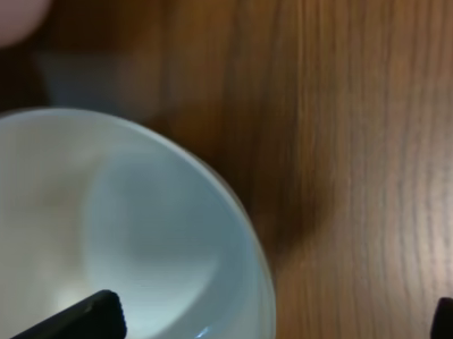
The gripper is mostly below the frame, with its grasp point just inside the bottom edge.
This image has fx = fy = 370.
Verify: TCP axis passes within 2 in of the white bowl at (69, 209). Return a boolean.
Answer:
false
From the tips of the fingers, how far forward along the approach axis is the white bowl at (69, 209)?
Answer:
5.9 cm
